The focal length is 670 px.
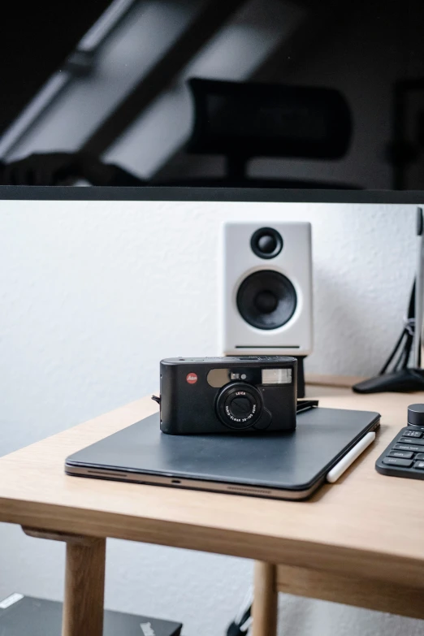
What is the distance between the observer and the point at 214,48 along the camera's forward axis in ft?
2.63

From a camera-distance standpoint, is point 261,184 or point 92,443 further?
point 261,184

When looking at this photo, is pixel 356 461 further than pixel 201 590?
No

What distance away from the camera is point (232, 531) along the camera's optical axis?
42 centimetres

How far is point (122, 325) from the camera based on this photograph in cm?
132

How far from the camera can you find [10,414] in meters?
1.42

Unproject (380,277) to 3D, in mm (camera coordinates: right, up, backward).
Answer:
(295, 71, -1168)

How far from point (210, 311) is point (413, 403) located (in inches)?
19.9

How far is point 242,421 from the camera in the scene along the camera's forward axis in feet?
2.07

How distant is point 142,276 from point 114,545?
548 mm

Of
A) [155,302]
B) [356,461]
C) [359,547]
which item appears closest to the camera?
[359,547]

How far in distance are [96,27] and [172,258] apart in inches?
21.1

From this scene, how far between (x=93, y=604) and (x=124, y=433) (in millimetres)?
154

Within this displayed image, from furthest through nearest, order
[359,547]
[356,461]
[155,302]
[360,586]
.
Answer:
[155,302] > [360,586] > [356,461] > [359,547]

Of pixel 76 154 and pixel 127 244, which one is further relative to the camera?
pixel 127 244

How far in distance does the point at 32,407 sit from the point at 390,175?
91cm

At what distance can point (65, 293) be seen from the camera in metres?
1.35

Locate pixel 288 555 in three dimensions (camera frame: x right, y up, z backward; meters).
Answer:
(0.05, -0.15, -0.41)

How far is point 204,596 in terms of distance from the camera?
1.31 meters

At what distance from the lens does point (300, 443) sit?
592mm

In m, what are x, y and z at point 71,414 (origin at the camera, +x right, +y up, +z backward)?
(-0.29, -0.20, -1.37)

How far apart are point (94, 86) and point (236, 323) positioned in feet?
1.21

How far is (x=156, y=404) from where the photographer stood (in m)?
0.85
